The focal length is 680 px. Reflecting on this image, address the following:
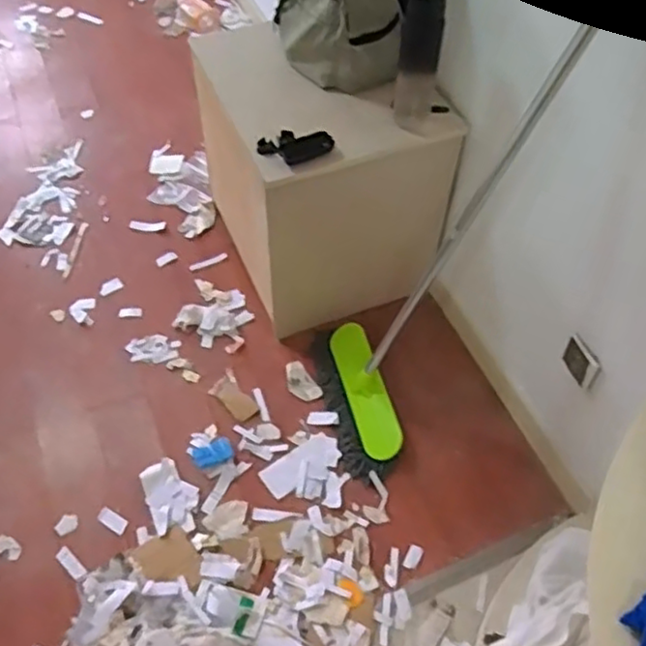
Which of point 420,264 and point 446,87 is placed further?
point 420,264

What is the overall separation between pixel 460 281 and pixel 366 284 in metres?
0.266

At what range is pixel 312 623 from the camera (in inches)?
52.94

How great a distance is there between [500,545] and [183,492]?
70.8 centimetres

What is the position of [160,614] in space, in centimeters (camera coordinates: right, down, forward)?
(-32.0, 57.3, 133.0)

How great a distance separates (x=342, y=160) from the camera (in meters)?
1.390

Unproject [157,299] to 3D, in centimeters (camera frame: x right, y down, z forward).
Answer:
(-45.3, -6.5, 184.8)

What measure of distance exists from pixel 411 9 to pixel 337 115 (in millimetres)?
336

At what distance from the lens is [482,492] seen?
4.948 feet

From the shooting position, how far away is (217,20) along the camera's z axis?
263.0 cm

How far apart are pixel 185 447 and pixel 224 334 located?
1.101ft

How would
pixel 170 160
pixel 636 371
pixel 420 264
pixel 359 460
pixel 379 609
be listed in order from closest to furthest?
pixel 636 371 < pixel 379 609 < pixel 359 460 < pixel 420 264 < pixel 170 160

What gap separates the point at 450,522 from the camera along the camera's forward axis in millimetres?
1491

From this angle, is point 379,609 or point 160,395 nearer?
point 379,609

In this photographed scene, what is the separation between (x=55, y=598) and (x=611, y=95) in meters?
1.397

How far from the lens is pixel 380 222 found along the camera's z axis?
5.192ft

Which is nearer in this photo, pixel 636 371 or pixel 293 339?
pixel 636 371

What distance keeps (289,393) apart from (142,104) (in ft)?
4.240

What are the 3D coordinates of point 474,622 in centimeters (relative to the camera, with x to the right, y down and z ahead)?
(30.2, 59.8, 135.3)

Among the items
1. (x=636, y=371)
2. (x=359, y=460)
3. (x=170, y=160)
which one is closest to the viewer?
(x=636, y=371)

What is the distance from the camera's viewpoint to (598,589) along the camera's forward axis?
0.740 meters

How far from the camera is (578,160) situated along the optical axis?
118.5cm

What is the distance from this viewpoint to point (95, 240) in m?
1.987
